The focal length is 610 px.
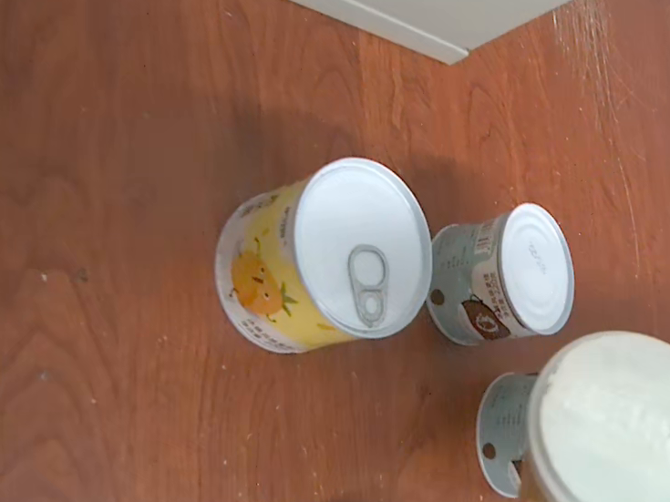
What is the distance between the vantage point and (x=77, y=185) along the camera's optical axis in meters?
0.282

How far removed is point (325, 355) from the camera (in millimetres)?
334

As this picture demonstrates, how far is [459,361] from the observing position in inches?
15.35

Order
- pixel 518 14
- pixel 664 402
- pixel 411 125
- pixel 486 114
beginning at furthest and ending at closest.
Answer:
1. pixel 486 114
2. pixel 411 125
3. pixel 518 14
4. pixel 664 402

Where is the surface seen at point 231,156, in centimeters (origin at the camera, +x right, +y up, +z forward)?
(-4.5, 4.3, 32.1)

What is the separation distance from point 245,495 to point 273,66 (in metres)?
0.196

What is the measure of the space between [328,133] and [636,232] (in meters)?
0.374

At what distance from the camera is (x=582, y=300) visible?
48.8cm

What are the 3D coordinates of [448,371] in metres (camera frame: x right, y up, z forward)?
(0.071, -0.070, 0.381)

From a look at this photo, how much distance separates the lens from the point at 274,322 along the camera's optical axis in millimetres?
289

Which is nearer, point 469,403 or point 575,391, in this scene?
point 575,391

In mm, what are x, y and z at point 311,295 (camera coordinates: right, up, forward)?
(-6, -16, 260)

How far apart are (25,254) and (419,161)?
0.212 meters

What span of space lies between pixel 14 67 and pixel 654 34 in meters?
0.691

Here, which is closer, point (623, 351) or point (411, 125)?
point (623, 351)

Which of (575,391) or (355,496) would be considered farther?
(355,496)

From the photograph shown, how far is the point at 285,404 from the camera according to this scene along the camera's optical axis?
1.035ft

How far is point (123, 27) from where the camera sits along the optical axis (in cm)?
30.2

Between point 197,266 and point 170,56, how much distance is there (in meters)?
0.091

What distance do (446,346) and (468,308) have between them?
36 mm

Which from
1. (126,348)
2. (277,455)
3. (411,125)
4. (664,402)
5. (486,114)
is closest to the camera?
(664,402)

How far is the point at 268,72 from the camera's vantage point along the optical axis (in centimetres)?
34.3

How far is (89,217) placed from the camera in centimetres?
28.3
